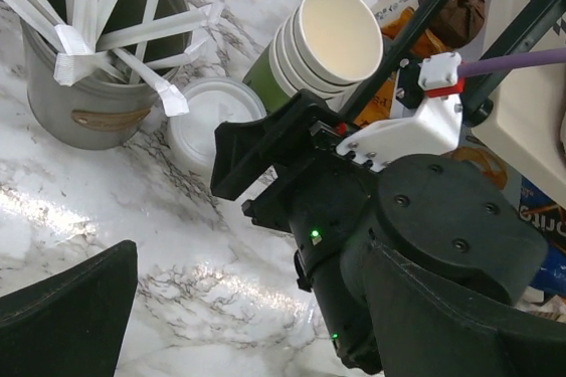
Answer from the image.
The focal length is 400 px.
Is the gripper going to be short of the top cup even after moving 50 centimetres in the direction it points? (yes/no)
no
how far left-right is the top cup relative to the hand
6.8 centimetres right
